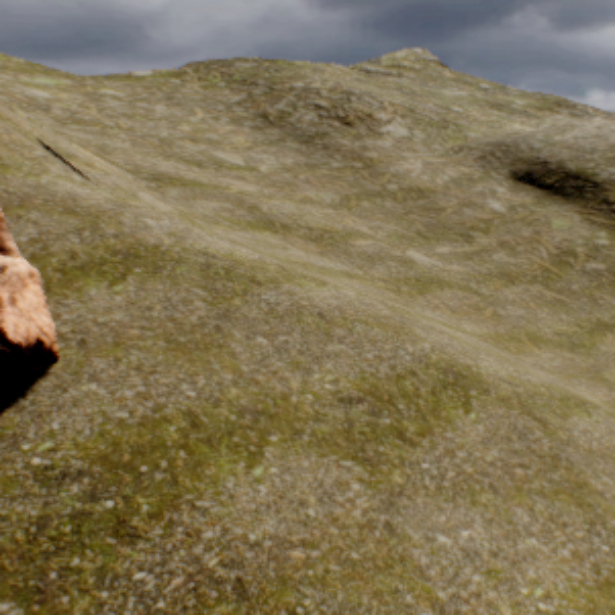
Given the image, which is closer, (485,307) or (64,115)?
(485,307)

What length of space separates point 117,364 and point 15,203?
3.60m

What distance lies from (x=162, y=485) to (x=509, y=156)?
25.0 metres

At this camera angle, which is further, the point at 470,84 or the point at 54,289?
the point at 470,84

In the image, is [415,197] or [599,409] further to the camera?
[415,197]

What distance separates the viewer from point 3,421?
6.11 m

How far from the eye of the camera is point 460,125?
105 ft

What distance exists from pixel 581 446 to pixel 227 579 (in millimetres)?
5347

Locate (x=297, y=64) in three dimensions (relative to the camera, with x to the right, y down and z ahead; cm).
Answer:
(-44, -1504, 3982)

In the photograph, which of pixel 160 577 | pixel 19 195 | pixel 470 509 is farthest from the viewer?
pixel 19 195

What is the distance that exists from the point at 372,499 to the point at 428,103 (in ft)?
119

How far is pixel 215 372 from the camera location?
23.5ft

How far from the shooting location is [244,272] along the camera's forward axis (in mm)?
9250

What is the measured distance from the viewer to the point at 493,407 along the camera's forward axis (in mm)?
8195

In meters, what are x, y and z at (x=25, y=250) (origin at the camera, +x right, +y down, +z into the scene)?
(-3.31, -0.72, 8.34)

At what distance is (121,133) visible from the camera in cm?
2227

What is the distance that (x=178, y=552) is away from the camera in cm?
528

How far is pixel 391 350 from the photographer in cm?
857

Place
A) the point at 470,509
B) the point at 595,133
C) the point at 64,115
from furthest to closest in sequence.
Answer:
the point at 595,133 → the point at 64,115 → the point at 470,509

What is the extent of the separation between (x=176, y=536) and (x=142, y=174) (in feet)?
45.2

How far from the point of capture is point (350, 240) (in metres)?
17.9

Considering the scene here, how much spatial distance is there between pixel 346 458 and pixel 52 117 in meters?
18.9

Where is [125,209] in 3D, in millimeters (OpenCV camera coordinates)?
(-2626, -1493, 10094)
